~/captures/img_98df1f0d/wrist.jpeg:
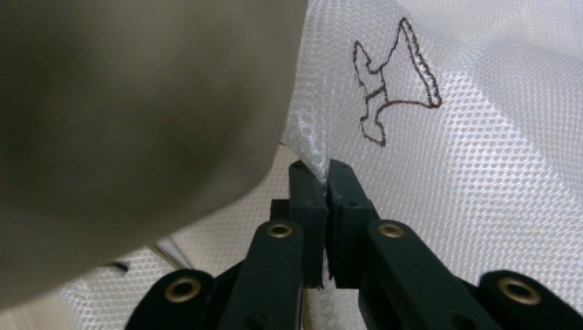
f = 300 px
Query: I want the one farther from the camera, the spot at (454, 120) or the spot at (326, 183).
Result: The spot at (454, 120) is the farther one.
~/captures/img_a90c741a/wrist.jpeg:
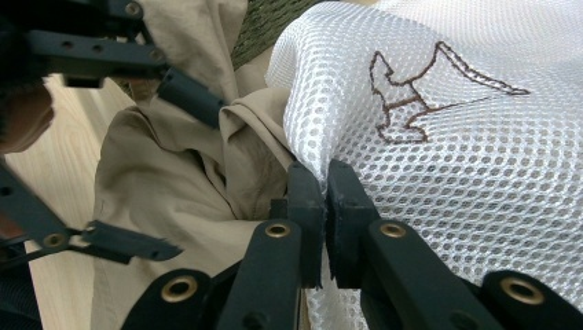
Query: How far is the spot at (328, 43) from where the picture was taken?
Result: Somewhere near 15.0 cm.
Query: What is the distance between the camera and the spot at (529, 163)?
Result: 11.1 cm from the camera.
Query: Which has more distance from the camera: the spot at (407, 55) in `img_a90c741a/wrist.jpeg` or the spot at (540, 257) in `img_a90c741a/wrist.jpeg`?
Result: That would be the spot at (407, 55) in `img_a90c741a/wrist.jpeg`.
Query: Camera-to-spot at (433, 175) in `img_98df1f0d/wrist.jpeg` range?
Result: I'd say 20.1 cm.
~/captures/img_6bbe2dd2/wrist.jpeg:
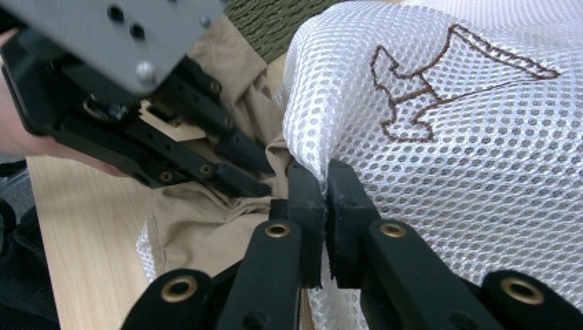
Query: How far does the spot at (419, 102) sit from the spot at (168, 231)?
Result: 18.9 cm or so.
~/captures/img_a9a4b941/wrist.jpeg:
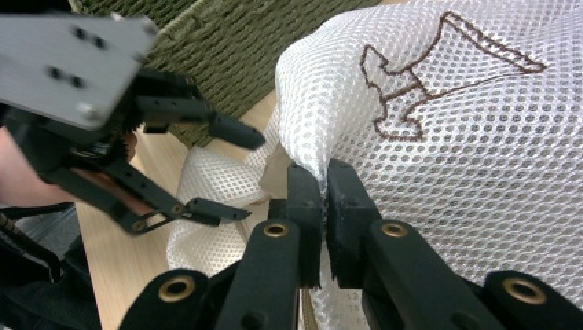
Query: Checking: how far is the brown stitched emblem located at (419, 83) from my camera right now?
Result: That's 16.9 cm.
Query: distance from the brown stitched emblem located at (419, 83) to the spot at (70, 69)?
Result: Roughly 17.3 cm.
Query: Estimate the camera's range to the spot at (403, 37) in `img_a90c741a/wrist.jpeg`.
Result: The spot at (403, 37) in `img_a90c741a/wrist.jpeg` sits about 17.1 cm away.
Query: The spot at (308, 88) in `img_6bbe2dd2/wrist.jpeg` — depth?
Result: I'd estimate 12.6 cm.
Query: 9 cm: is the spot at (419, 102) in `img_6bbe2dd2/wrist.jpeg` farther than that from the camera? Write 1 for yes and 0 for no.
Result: 1
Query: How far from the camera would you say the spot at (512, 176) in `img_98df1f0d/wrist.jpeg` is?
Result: Close to 19.7 cm.
